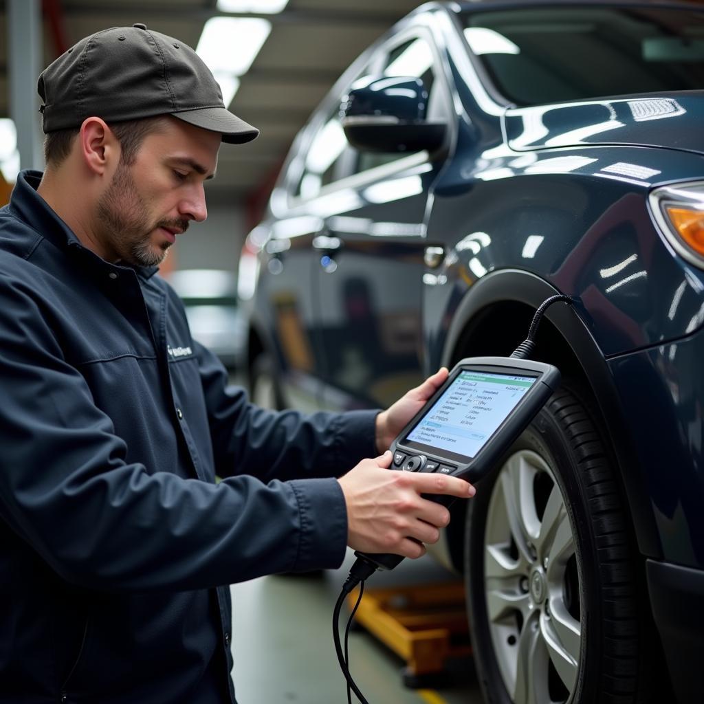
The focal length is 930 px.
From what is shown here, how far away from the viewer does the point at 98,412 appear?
3.83 ft

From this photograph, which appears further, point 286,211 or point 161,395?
point 286,211

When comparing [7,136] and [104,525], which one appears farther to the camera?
[7,136]

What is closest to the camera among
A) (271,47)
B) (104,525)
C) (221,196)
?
(104,525)

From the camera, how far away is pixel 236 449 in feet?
5.71

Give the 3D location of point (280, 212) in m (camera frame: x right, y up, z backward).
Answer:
(-0.27, 0.53, -3.54)

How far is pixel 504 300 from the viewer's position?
1.60 m

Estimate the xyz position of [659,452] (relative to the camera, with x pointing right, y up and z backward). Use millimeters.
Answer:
(392, -128, -1185)

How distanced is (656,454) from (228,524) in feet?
1.80

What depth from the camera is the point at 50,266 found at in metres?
1.29

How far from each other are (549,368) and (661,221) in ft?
0.79

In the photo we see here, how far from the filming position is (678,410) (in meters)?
1.16

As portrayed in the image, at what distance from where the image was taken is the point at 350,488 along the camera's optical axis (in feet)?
3.84

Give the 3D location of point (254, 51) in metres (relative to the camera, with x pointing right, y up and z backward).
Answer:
(-1.16, 3.55, -11.00)

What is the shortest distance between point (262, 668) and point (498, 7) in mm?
1727

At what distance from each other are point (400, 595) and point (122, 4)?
7.87 meters

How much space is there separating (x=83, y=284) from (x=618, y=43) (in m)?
1.55

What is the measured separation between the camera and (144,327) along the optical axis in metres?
1.42

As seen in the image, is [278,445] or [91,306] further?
[278,445]

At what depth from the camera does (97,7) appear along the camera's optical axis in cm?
886

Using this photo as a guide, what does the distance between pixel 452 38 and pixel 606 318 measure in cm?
111

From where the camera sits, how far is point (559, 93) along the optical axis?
2.02m

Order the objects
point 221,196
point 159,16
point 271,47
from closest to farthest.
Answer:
1. point 159,16
2. point 271,47
3. point 221,196
